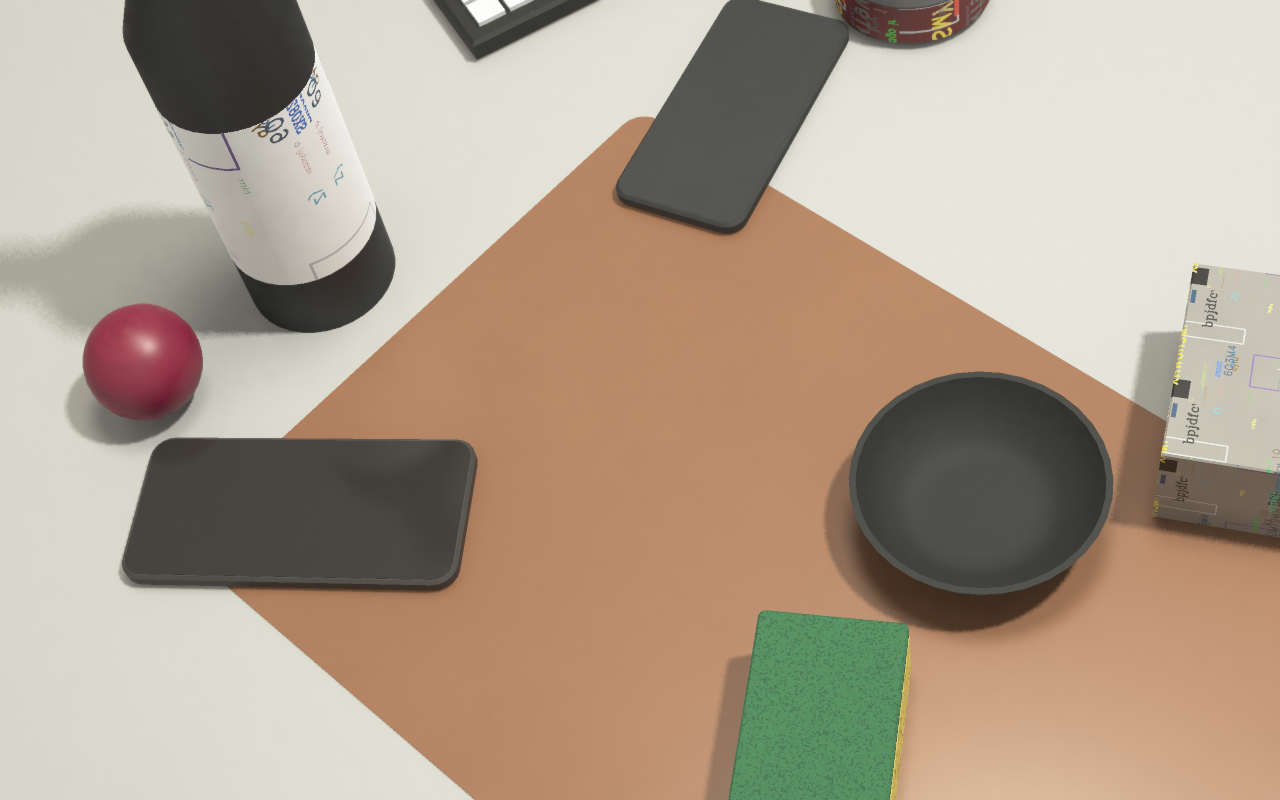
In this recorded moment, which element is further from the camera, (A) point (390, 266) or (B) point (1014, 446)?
(A) point (390, 266)

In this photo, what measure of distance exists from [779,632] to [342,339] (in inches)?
11.59

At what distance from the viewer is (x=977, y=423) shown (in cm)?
89.1

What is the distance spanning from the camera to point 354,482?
924mm

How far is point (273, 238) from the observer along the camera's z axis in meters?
0.927

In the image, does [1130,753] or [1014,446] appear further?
[1014,446]

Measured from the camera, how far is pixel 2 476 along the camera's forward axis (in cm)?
96.6

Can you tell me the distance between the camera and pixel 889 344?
936mm

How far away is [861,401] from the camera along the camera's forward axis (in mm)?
920

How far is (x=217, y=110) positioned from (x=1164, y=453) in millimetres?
429

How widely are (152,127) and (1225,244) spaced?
0.571 metres

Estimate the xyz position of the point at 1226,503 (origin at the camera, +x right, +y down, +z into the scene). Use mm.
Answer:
(250, 44, 840)

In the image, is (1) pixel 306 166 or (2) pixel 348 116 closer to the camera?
(1) pixel 306 166

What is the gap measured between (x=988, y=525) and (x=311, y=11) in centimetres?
50.3

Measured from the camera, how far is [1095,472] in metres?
0.856

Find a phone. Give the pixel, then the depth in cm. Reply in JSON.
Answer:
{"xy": [733, 115], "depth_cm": 101.9}

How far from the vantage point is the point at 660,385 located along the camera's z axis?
94.1cm

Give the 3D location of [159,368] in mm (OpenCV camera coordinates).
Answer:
(-227, -15, 933)
